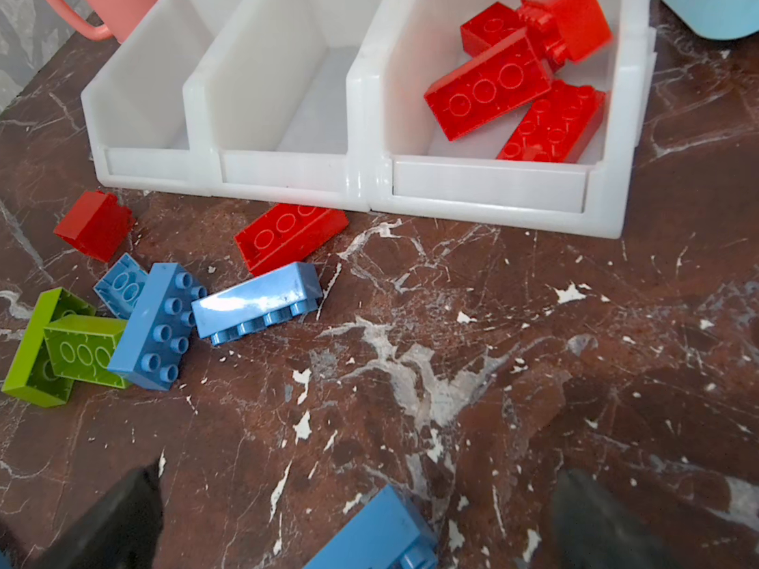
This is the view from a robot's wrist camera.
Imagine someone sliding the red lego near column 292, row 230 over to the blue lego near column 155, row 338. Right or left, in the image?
left
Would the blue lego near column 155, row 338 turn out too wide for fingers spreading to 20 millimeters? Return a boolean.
true
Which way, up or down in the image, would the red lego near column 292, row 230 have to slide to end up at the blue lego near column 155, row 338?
down
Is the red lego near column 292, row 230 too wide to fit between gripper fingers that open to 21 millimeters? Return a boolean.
true
